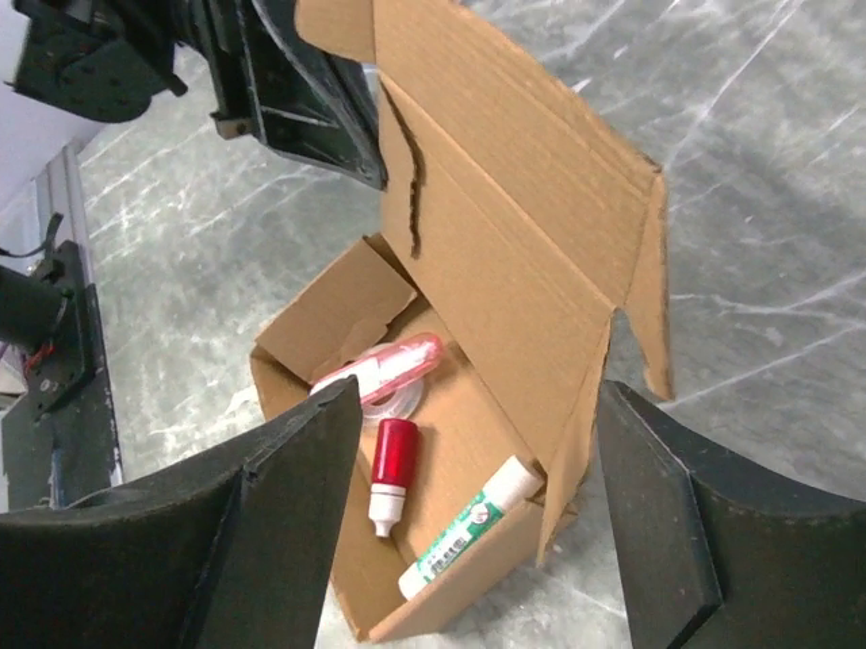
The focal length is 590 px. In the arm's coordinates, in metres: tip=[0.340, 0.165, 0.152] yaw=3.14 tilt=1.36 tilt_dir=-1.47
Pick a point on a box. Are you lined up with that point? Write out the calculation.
Box: at (517, 249)
Spot straight below the gripper: (628, 491)
Offset right in the picture: about -0.004 m
Offset up in the picture: about 0.064 m
Picture right, in the arm's axes = (cos(yaw), sin(yaw)) = (cos(3.14), sin(3.14)) = (-1.000, 0.002)
Picture up, in the arm's axes = (-sin(yaw), cos(yaw)) = (-0.002, -1.000)
Move = offset right * picture right + offset up * picture up = -0.004 * (-1.000, 0.002) + 0.064 * (-0.002, -1.000) = (0.004, -0.064) m
Target = tip + move = (0.340, 0.165) + (0.004, -0.064) = (0.344, 0.101) m
Length of the move = sqrt(0.004^2 + (-0.064)^2) = 0.064 m
Lined up (within 0.02 m)? 0.064 >= 0.02, so no
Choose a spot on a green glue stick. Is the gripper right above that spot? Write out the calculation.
Green glue stick: at (497, 492)
Spot straight below the gripper: (628, 491)
Offset right in the picture: about -0.054 m
Offset up in the picture: about 0.000 m
Picture right, in the arm's axes = (cos(yaw), sin(yaw)) = (cos(3.14), sin(3.14)) = (-1.000, 0.002)
Picture up, in the arm's axes = (-sin(yaw), cos(yaw)) = (-0.002, -1.000)
Move = offset right * picture right + offset up * picture up = -0.054 * (-1.000, 0.002) + 0.000 * (-0.002, -1.000) = (0.054, 0.000) m
Target = tip + move = (0.340, 0.165) + (0.054, 0.000) = (0.394, 0.165) m
Length of the move = sqrt(0.054^2 + 0.000^2) = 0.054 m
Lined up (within 0.02 m)? 0.054 >= 0.02, so no
